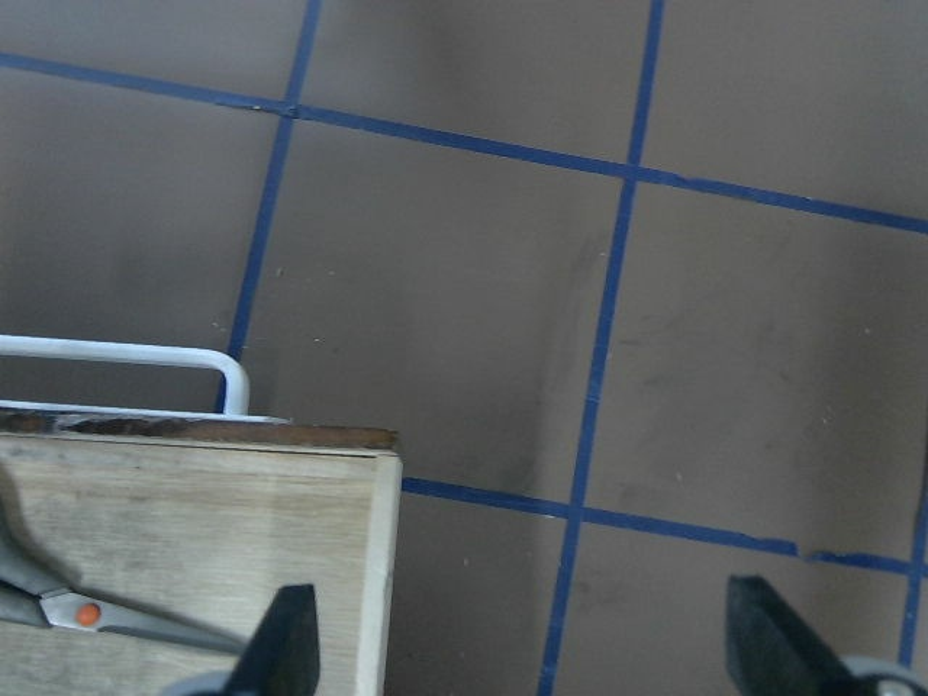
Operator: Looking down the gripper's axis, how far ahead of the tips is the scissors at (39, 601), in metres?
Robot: Roughly 0.149 metres.
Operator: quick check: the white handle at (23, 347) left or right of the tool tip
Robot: Left for the white handle at (23, 347).
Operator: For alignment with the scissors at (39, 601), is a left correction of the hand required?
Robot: yes
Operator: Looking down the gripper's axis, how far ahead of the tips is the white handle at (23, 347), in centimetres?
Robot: 15.1 centimetres from the fingertips.
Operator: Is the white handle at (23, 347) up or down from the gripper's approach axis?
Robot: It's up in the gripper's frame.
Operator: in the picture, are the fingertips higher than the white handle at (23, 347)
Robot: No.
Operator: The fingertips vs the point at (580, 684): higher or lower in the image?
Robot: The fingertips are higher in the image.
